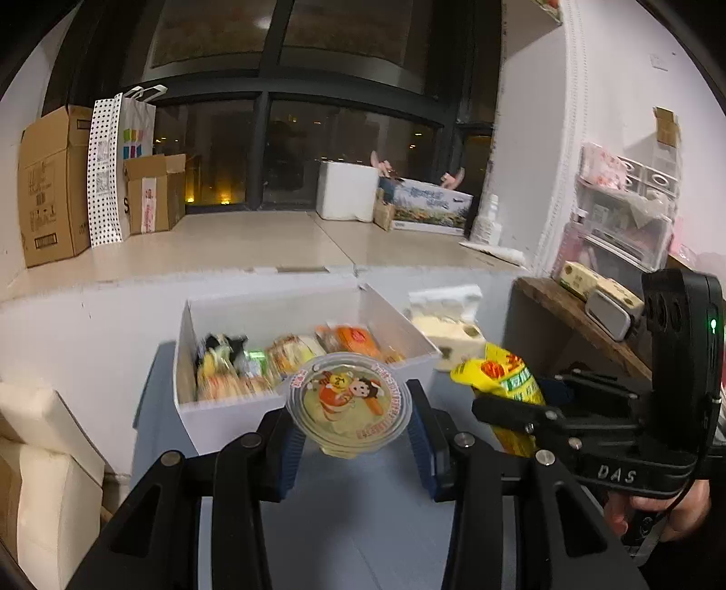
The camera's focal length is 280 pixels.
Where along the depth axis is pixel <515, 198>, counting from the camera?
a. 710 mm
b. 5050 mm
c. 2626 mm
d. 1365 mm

a.

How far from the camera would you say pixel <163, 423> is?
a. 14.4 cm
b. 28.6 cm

b.

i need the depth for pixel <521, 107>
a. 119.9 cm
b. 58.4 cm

b.

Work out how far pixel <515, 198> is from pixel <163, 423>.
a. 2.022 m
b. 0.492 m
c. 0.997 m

c.

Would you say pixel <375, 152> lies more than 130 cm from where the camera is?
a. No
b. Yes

a.

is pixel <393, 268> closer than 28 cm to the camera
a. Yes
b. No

b.

